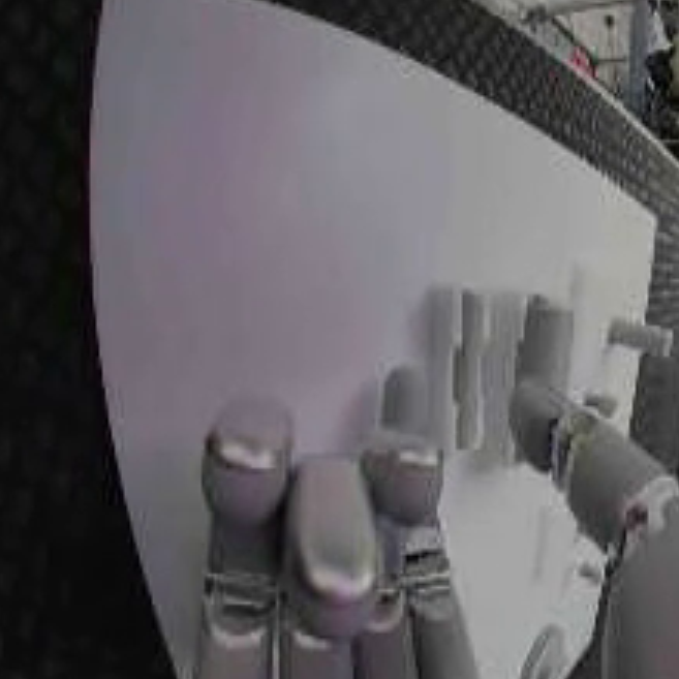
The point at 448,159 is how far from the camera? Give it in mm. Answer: 152 mm.
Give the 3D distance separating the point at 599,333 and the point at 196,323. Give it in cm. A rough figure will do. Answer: 24 cm.
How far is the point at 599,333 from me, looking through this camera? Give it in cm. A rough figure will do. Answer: 23 cm.
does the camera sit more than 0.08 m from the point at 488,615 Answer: Yes.
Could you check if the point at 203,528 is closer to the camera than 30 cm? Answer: Yes.
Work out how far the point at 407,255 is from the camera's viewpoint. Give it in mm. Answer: 146 mm.
